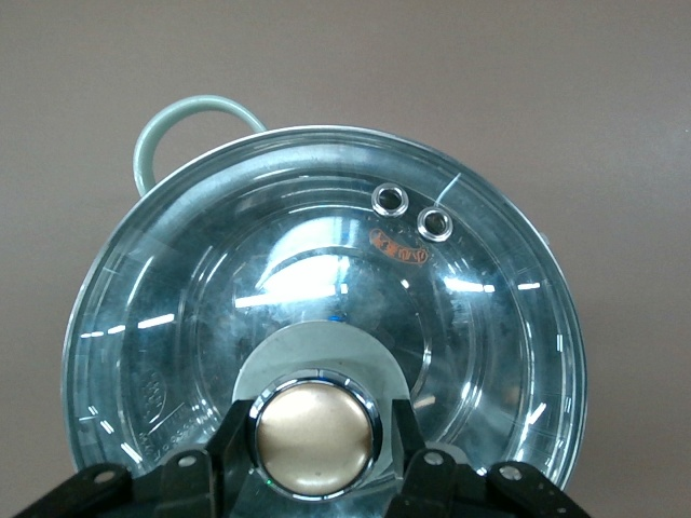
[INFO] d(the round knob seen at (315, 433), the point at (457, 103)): 0.28 m
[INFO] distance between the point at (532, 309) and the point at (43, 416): 0.37 m
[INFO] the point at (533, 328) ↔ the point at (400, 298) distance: 0.06 m
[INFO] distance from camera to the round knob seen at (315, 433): 0.14 m
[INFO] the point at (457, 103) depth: 0.33 m
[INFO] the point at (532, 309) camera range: 0.20 m
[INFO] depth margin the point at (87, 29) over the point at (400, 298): 0.12 m
